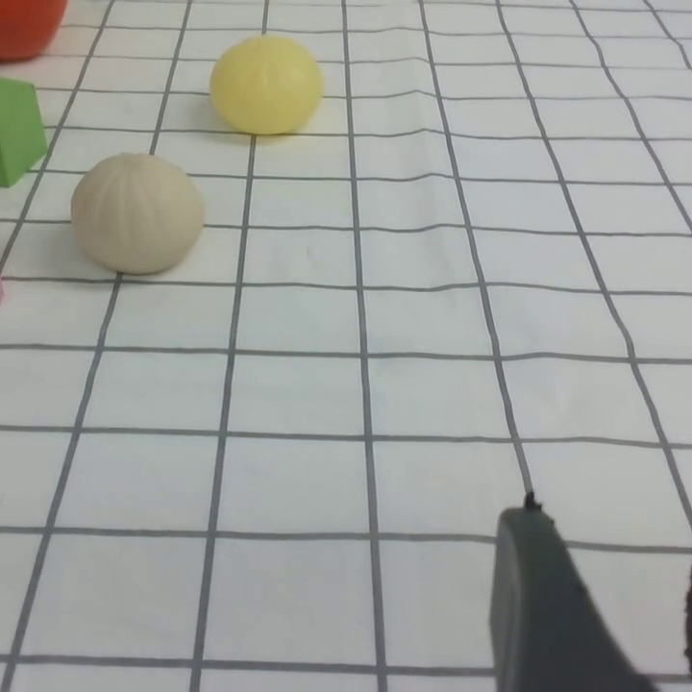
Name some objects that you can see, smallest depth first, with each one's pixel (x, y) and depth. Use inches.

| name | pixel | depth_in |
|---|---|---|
| beige ball | [132, 213] | 12.9 |
| yellow ball | [264, 85] | 16.1 |

